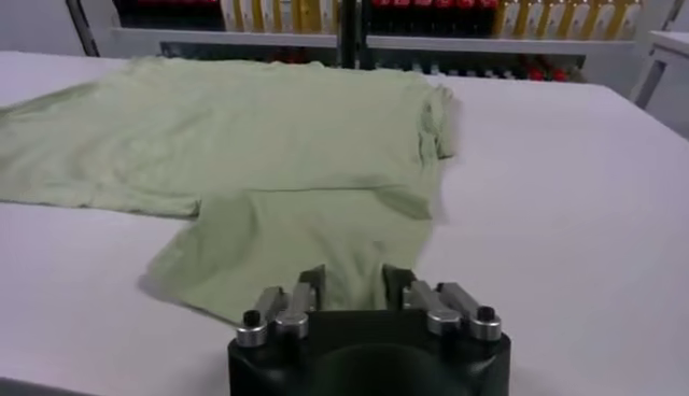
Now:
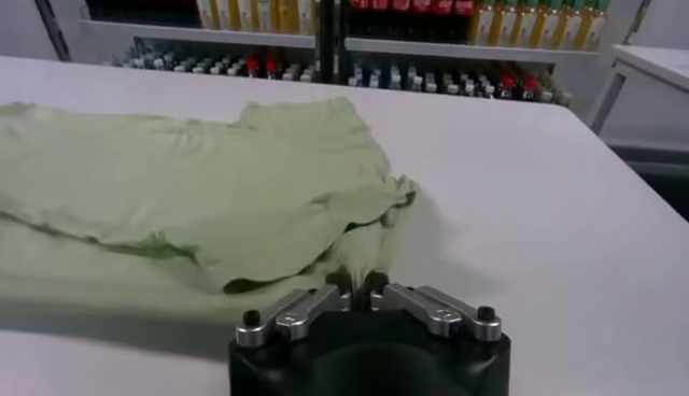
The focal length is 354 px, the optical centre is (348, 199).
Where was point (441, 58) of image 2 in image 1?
[465, 53]
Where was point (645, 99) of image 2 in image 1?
[685, 93]
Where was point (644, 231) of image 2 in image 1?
out of view
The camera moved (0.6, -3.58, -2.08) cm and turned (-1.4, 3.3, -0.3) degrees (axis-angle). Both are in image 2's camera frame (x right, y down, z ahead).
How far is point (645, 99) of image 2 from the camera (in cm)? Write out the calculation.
Same point in image 1: (685, 93)
Lens distortion: small
With the camera's turn undone = (685, 93) rotated by (1.4, -3.3, 0.3) degrees = (651, 91)
Disparity in y = 91 - 99 = -8 px, too small to triangulate
Depth ~ 183.8 cm
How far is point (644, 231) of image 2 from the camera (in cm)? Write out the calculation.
Same point in image 1: out of view, so can't triangulate
Depth ~ 35.2 cm
